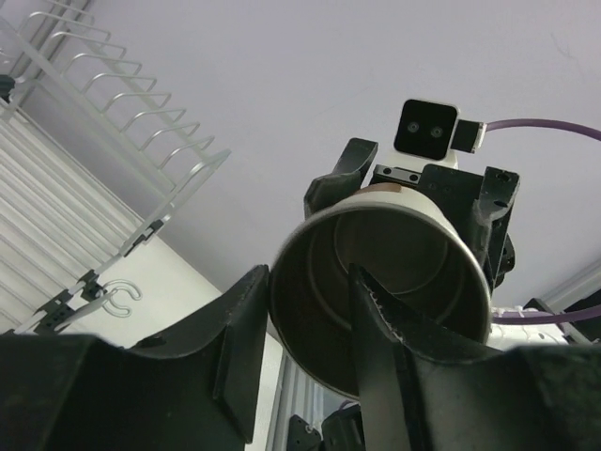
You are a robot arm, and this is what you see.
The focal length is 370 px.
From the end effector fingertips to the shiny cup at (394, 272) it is 6 centimetres.
